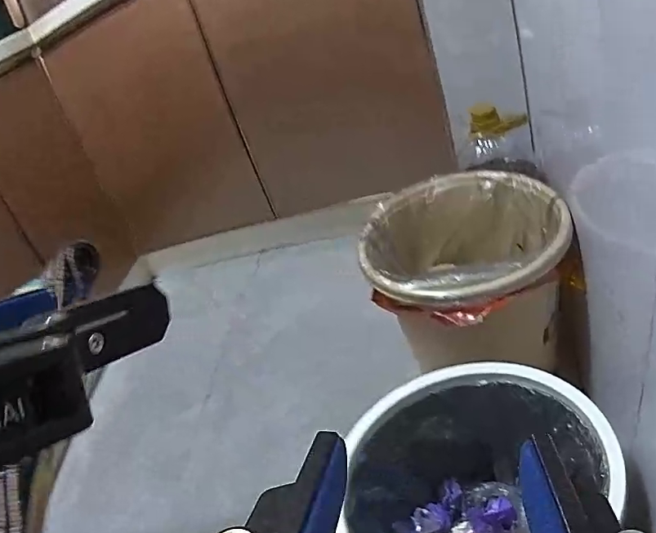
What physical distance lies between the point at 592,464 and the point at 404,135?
829 mm

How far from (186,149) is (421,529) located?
0.990m

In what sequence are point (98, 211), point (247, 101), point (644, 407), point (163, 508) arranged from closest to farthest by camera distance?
point (644, 407), point (163, 508), point (247, 101), point (98, 211)

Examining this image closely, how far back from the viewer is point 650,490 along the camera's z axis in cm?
32.9

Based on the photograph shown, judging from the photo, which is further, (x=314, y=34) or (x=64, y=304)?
(x=314, y=34)

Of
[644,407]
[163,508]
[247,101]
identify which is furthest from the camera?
[247,101]

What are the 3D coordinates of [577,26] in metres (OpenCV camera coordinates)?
(0.200, -0.214, 0.360)

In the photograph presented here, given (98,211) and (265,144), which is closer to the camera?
(265,144)

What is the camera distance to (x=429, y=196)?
2.364ft

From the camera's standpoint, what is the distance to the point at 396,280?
57.6 centimetres

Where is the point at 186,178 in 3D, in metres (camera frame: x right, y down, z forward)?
(-0.354, -0.219, 1.204)

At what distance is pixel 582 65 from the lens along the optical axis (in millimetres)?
372

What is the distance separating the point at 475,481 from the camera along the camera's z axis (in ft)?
1.652

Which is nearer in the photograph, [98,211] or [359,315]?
[359,315]

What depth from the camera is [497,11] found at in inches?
27.68

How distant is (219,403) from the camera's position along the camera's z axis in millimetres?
920

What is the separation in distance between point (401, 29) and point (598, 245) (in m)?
0.658

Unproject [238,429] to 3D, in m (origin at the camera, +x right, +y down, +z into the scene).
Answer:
(-0.165, 0.281, 0.850)

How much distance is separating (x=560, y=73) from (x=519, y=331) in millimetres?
311

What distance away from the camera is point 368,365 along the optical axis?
870 millimetres

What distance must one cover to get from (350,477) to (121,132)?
1044 millimetres

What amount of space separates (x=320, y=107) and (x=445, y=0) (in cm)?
39.5

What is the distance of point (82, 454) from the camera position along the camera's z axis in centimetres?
93.8
